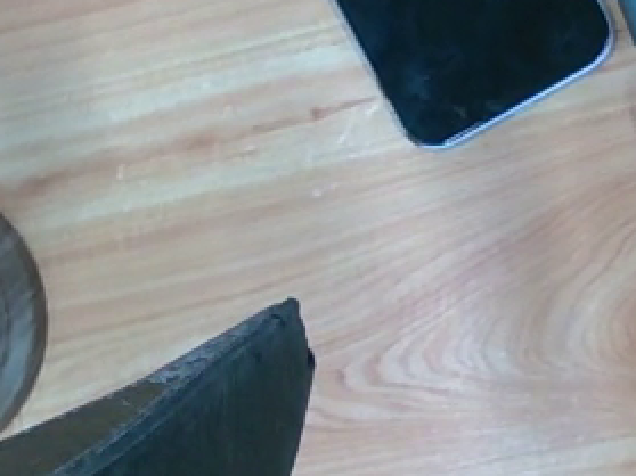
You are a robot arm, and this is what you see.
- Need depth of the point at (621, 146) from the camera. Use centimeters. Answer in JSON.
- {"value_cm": 28.4}
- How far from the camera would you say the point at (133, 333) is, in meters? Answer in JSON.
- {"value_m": 0.335}
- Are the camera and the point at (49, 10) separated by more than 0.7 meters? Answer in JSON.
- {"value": false}
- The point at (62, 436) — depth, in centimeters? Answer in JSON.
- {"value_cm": 10.3}
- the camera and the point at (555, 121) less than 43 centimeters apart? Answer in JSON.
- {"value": true}
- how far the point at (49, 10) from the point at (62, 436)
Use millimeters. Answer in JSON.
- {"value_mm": 262}
